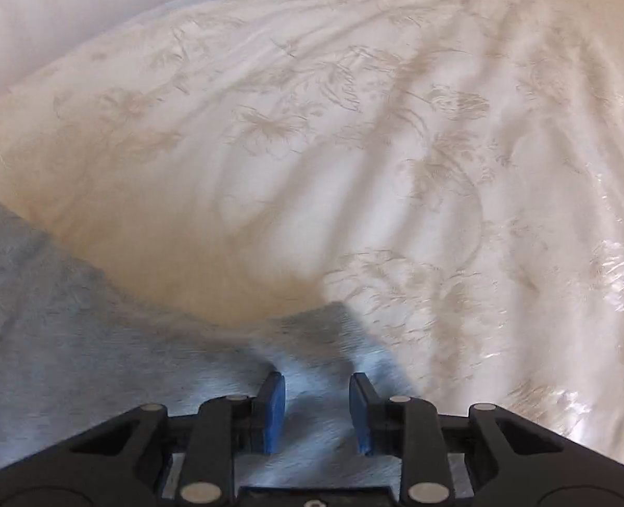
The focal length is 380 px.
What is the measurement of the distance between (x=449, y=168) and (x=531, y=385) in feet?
0.523

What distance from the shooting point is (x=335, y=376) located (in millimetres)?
150

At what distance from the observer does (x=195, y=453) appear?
0.064 m

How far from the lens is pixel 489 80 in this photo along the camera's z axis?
34.5 centimetres

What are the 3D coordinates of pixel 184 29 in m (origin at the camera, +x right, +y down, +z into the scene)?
(-0.175, -0.313, 0.450)

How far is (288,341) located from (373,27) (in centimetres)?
43.8

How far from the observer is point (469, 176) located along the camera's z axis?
0.255 meters

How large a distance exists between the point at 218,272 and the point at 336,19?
411mm

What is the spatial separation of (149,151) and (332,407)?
252mm

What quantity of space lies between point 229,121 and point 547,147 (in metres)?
0.271

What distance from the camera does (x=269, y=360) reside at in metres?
0.152

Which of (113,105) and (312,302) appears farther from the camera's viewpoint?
(113,105)

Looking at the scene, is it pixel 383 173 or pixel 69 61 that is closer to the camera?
pixel 383 173

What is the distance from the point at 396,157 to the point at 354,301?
0.400 feet

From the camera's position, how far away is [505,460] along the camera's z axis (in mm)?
57

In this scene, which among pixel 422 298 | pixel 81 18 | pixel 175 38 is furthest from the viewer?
pixel 81 18

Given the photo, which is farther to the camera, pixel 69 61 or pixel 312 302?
pixel 69 61

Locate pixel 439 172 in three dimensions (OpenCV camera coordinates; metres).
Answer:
(0.089, -0.058, 0.259)

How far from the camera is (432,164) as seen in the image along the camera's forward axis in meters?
0.264

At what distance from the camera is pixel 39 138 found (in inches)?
13.05

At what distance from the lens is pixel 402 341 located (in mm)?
187

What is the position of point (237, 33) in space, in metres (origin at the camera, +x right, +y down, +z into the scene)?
(-0.095, -0.283, 0.430)

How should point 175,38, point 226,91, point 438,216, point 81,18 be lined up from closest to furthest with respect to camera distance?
point 438,216, point 226,91, point 175,38, point 81,18
